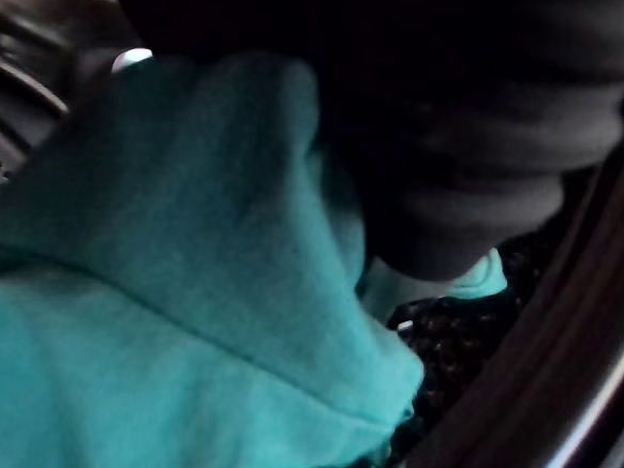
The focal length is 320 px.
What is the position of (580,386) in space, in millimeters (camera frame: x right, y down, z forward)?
(108, 61, 126)

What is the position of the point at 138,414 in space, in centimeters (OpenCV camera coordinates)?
(-2.8, 2.9, 5.1)

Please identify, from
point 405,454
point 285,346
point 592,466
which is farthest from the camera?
point 405,454

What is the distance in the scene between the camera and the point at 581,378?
0.128 meters

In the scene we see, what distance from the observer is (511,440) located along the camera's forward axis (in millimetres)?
130

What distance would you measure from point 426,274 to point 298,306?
0.108 ft

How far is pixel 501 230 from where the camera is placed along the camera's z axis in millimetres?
68

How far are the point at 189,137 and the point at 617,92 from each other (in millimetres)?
75

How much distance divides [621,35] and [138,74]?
78mm

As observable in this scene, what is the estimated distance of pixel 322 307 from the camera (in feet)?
0.198

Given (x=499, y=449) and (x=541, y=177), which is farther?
(x=499, y=449)

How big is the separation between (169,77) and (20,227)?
0.122 feet

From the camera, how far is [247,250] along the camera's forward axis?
61 mm

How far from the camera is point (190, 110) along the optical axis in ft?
0.202

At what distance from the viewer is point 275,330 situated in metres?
0.060

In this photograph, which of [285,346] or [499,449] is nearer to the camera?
[285,346]

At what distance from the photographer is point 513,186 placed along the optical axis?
6.4 centimetres

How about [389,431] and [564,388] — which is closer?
[389,431]

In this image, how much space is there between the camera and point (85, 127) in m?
0.061

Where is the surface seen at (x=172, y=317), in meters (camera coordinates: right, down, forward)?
(-0.025, 0.015, 0.058)

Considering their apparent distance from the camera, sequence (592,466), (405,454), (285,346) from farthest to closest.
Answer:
1. (405,454)
2. (592,466)
3. (285,346)

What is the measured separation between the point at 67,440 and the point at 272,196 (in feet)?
0.164

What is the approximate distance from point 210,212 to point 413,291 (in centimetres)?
4.9
